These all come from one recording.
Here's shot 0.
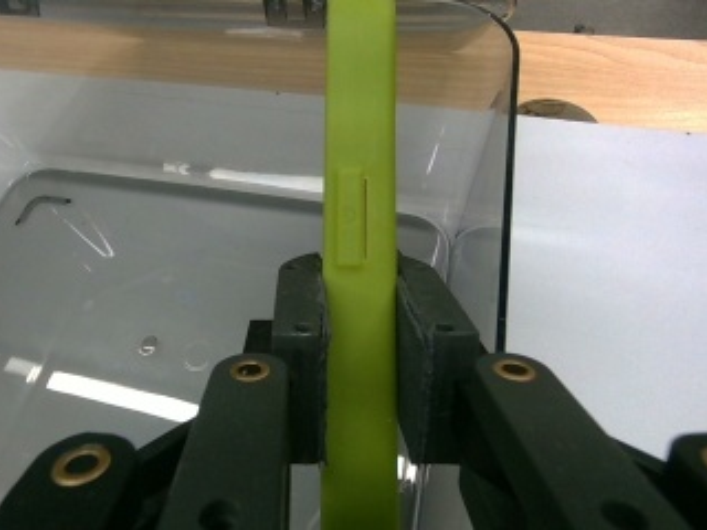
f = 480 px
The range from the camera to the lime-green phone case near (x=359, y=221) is 7.9 centimetres.
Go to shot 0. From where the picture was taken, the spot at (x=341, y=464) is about 8.6 centimetres away.
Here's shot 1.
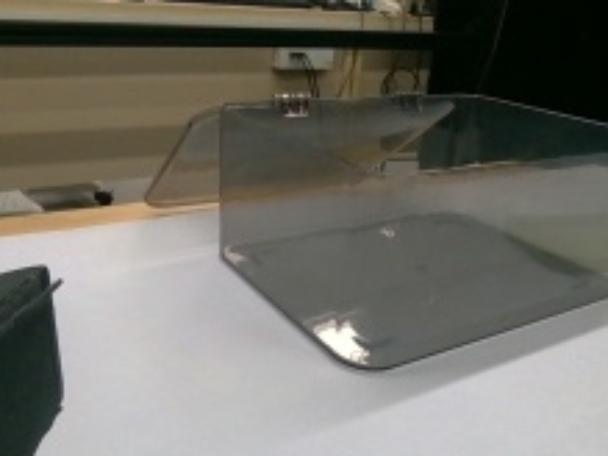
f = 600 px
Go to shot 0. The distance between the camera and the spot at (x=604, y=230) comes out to 21.0 centimetres.
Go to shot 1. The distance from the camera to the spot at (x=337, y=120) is 42.9 centimetres.
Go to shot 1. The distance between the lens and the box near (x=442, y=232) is 27.6 centimetres.
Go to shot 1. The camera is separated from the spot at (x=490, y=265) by 30.3 centimetres.
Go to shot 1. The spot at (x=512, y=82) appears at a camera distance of 148.6 centimetres.
